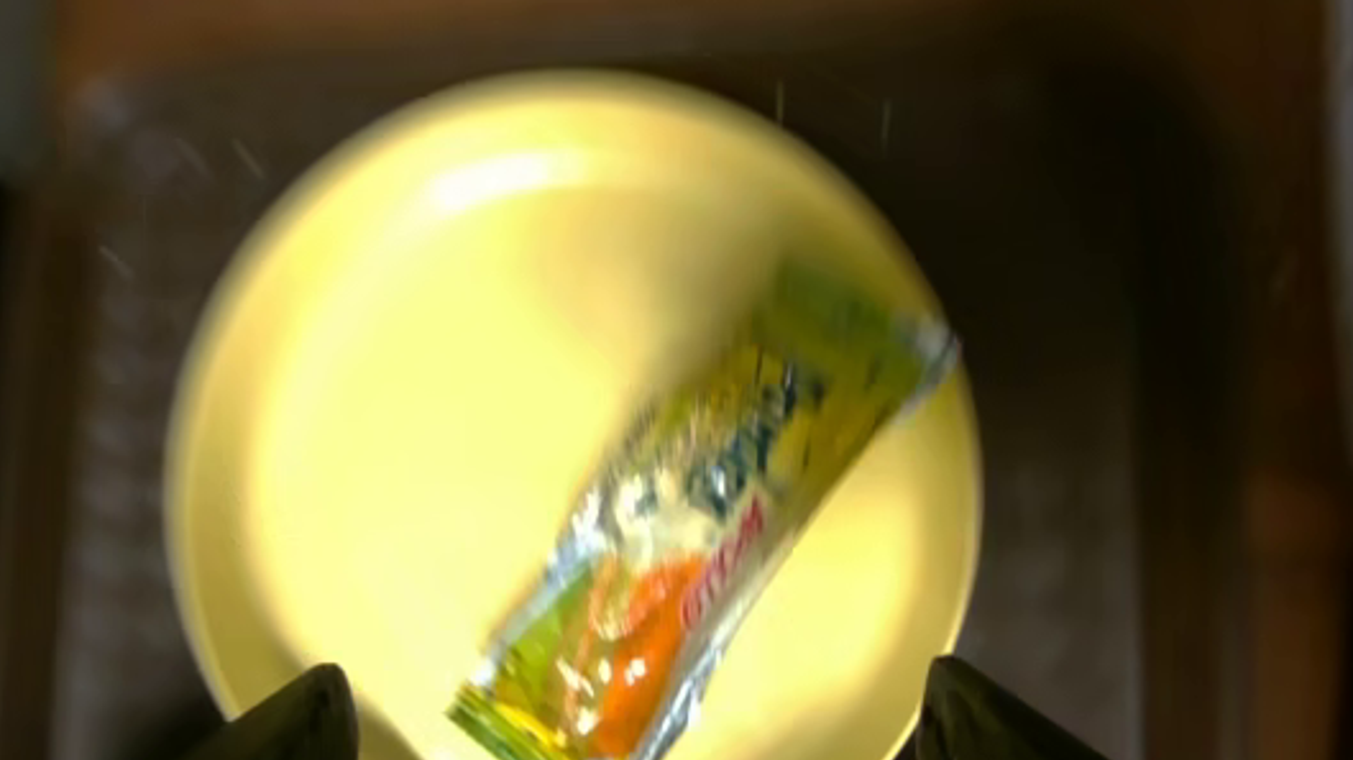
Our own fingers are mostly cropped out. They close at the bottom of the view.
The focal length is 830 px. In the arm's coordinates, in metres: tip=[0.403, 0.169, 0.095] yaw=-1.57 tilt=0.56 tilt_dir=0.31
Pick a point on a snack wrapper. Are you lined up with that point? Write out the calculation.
Snack wrapper: pixel (707, 564)
Going straight down, the gripper lands at: (698, 631)
Offset right in the image ≈ 0.002 m
Offset up in the image ≈ 0.015 m
Image right, in the arm's axes = (cos(yaw), sin(yaw)) = (cos(-1.57), sin(-1.57)) = (0.001, -1.000)
Image up, in the arm's axes = (-sin(yaw), cos(yaw)) = (1.000, 0.001)
Move = offset right × image right + offset up × image up = 0.002 × (0.001, -1.000) + 0.015 × (1.000, 0.001) = (0.015, -0.002) m
Target = tip + move = (0.403, 0.169) + (0.015, -0.002) = (0.418, 0.167) m
Length of the move = √(0.015² + (-0.002)²) = 0.015 m
Lined up (within 0.02 m)? 0.015 < 0.02, so yes
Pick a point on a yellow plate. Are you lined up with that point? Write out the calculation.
Yellow plate: pixel (377, 410)
Going straight down, the gripper lands at: (698, 631)
Offset right in the image ≈ -0.081 m
Offset up in the image ≈ 0.052 m
Image right, in the arm's axes = (cos(yaw), sin(yaw)) = (cos(-1.57), sin(-1.57)) = (0.001, -1.000)
Image up, in the arm's axes = (-sin(yaw), cos(yaw)) = (1.000, 0.001)
Move = offset right × image right + offset up × image up = -0.081 × (0.001, -1.000) + 0.052 × (1.000, 0.001) = (0.052, 0.081) m
Target = tip + move = (0.403, 0.169) + (0.052, 0.081) = (0.455, 0.250) m
Length of the move = √(0.052² + 0.081²) = 0.096 m
Lined up (within 0.02 m)? 0.096 ≥ 0.02, so no
